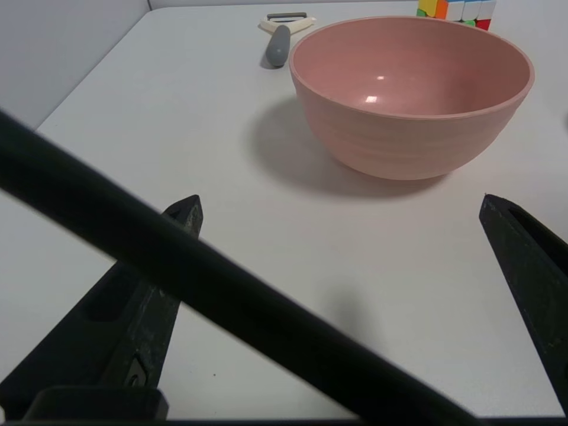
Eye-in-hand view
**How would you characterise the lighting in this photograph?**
The scene is evenly lit, with soft shadows on the surface.

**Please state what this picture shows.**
The picture shows a pink bowl on a white surface, with a peeler-like utensil and part of a colourful puzzle cube behind it and dark gripper parts in the foreground.

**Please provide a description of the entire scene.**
A pink bowl rests on a plain white surface, and a utensil with a grey handle lies behind it. Part of a cube with multicoloured squares is visible at the top edge. Dark gripper fingers appear on the left and right, and a dark bar or cable crosses the lower left of the view diagonally.

**Checking: how far is the spot at (264,220) from the pink bowl at (411,97) (cm)? Spell it out.**
sixteen centimetres

**Camera-to-pink bowl at (411,97) range (cm)? Spell it out.**
thirty centimetres

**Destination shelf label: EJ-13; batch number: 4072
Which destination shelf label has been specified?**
The specified destination shelf label is EJ-13.

**From the camera's point of view, is the spot at (210,206) or the spot at (493,285) farther away?**
the spot at (210,206)

